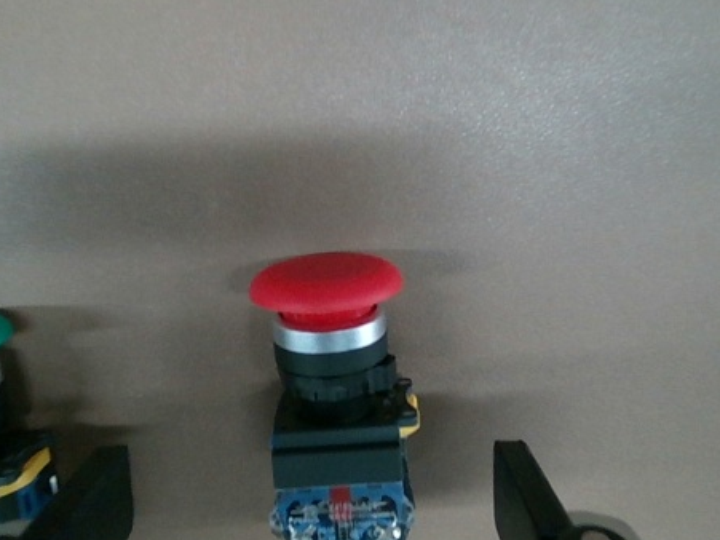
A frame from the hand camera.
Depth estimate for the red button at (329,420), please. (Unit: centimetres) around 16.3 centimetres
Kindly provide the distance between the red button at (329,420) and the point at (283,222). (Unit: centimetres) around 5.6 centimetres
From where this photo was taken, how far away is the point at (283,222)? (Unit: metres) around 0.177 metres
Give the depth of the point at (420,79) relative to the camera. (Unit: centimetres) around 16.9 centimetres
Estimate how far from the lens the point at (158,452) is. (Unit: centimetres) around 19.1 centimetres
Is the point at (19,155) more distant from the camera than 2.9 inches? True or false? true
